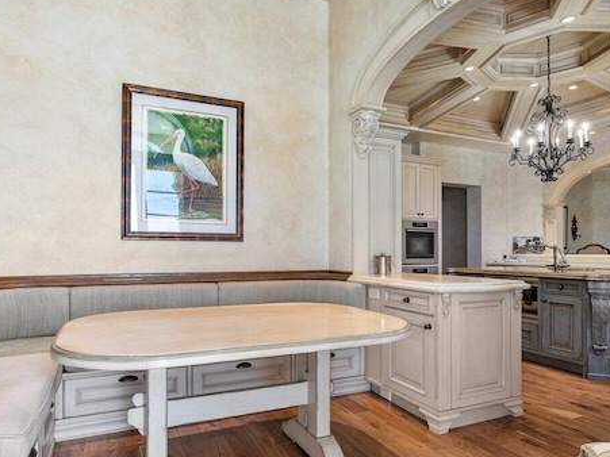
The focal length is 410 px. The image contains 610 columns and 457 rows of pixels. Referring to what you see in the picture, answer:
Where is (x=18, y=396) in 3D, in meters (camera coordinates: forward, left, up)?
(1.45, 1.08, -0.63)

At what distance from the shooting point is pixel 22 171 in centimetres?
274

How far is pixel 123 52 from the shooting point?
3.09 metres

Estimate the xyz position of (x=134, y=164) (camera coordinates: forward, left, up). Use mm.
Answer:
(3041, 1292, 482)

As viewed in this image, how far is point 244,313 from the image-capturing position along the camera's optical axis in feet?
7.11

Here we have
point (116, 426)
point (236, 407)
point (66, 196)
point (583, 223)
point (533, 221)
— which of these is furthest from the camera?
point (583, 223)

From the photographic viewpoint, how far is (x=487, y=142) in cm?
654

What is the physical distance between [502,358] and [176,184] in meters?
2.66

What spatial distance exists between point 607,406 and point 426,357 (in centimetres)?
148

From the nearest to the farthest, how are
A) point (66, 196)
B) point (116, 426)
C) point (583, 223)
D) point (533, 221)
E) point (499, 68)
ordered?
point (116, 426) < point (66, 196) < point (499, 68) < point (533, 221) < point (583, 223)

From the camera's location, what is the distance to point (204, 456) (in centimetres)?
213

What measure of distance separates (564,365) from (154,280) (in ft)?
12.2

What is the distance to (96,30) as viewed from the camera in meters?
3.02

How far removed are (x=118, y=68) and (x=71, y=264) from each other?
1.51 meters

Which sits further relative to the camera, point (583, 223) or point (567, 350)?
point (583, 223)

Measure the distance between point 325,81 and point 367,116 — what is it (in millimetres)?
787

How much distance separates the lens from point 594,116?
21.0 feet

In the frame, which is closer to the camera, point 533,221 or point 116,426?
point 116,426

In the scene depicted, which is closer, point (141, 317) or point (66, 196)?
point (141, 317)

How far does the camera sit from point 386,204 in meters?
3.57

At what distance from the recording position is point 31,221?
275 centimetres

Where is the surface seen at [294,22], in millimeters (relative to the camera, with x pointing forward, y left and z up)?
(3758, 105, 1856)

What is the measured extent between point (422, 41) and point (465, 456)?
104 inches
